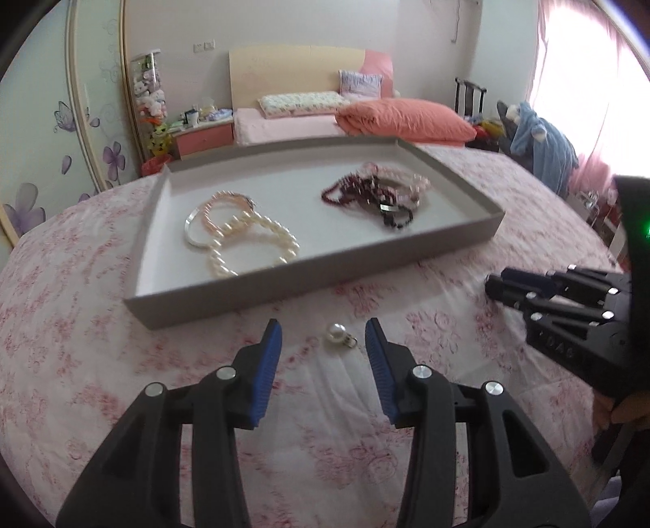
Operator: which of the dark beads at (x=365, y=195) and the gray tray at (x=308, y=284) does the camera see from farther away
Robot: The dark beads is the more distant one.
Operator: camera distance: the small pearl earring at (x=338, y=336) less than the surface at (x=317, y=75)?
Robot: yes
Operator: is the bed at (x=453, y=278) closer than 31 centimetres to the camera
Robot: yes
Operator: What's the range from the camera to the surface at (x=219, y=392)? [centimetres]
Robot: About 6.5 centimetres from the camera.
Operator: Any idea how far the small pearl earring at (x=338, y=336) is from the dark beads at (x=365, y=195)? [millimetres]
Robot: Somewhere around 147 millimetres.
